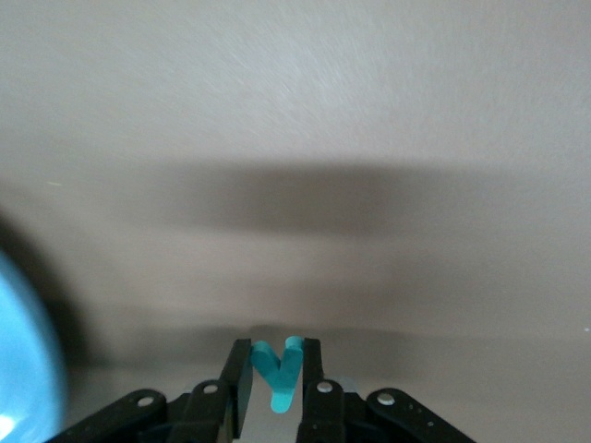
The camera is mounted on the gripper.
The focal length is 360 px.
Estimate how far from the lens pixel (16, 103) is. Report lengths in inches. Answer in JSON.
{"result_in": 6.1}
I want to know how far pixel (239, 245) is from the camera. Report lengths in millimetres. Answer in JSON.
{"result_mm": 167}
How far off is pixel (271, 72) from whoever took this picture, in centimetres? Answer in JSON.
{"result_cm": 14.8}
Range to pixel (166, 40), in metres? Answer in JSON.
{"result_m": 0.147}
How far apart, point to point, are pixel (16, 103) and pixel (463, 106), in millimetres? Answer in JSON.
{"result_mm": 192}
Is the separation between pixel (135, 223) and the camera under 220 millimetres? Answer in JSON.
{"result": true}
